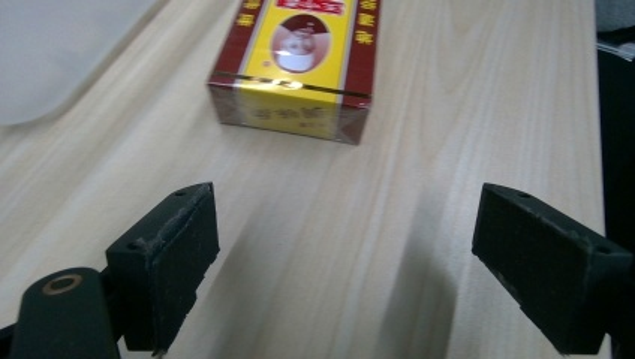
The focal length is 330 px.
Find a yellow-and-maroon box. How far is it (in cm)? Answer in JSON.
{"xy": [289, 83], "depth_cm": 11.3}
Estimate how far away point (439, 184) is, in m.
0.127
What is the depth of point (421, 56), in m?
0.159
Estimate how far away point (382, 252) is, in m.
0.113
